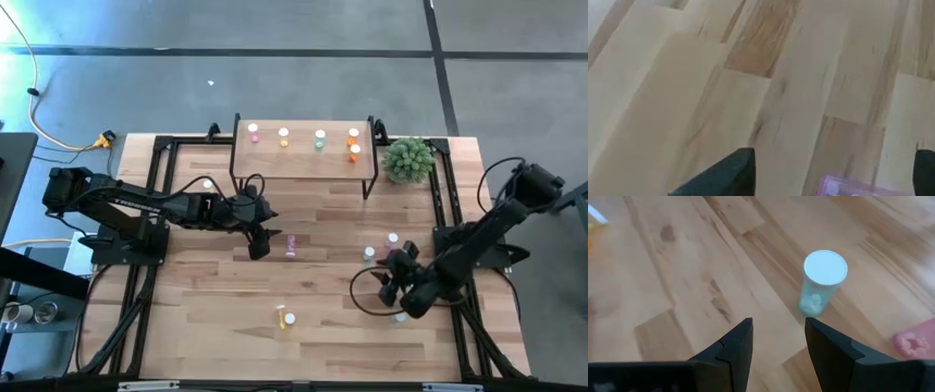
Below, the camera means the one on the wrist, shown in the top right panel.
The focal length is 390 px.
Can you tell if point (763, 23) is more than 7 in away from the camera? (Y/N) Y
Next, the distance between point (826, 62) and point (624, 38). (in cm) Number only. 16.0
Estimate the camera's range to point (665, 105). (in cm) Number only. 28.6
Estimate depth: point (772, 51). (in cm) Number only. 30.2
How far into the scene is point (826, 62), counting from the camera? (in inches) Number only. 11.5
